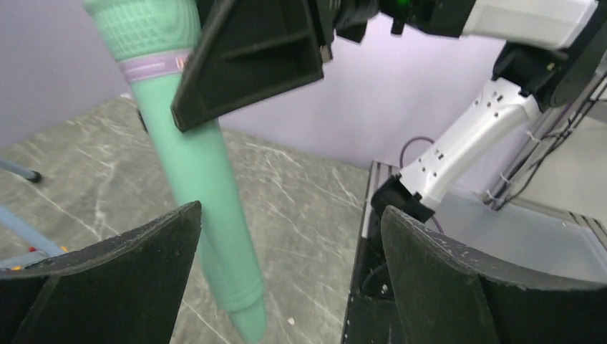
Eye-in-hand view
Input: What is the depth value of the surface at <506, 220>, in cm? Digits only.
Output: 70.6
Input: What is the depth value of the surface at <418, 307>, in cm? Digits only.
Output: 10.0
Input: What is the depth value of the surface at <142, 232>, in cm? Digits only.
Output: 10.3
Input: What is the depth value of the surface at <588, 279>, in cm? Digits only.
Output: 60.4
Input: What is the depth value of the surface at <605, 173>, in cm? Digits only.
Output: 72.8
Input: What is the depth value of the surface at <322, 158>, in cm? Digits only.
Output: 76.8
